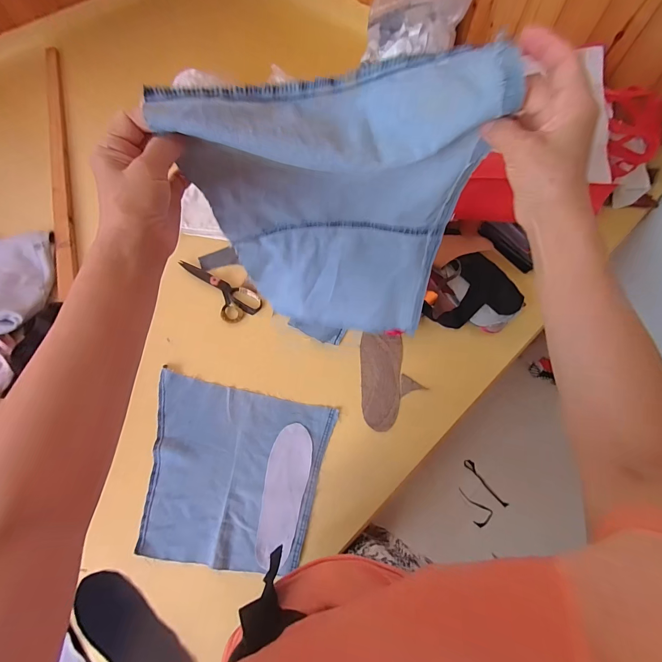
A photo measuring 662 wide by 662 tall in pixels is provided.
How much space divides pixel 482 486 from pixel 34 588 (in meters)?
1.12

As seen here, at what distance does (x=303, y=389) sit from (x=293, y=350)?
0.275ft

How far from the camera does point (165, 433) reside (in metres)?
0.61

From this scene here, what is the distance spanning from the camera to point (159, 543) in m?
0.54

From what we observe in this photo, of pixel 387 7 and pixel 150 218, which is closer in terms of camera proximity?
pixel 150 218

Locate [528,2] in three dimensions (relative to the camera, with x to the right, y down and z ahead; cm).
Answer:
(44.5, -73.8, 72.2)

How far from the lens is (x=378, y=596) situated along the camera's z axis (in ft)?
1.01

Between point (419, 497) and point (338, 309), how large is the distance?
0.81 metres

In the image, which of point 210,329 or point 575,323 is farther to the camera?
point 210,329

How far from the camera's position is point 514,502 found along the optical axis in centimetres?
97.6

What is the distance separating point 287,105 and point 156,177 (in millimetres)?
135

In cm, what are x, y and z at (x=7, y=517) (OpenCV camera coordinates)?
(-18.6, 10.7, 18.4)

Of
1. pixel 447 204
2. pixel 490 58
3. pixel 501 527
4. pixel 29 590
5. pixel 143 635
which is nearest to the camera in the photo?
pixel 29 590

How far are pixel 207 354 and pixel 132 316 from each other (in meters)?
0.46

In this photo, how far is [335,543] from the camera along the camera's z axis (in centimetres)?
54.2

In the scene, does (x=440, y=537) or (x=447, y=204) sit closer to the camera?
(x=447, y=204)

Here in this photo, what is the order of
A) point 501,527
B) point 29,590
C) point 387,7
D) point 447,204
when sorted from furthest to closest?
point 501,527 → point 387,7 → point 447,204 → point 29,590

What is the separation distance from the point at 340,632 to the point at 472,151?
43.3 centimetres

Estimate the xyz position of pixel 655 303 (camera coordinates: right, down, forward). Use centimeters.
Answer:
(113.3, -9.6, 112.1)

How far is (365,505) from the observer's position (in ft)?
1.83

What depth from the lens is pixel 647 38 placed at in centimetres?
62.2

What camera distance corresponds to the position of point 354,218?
1.399 feet

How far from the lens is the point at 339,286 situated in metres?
0.55
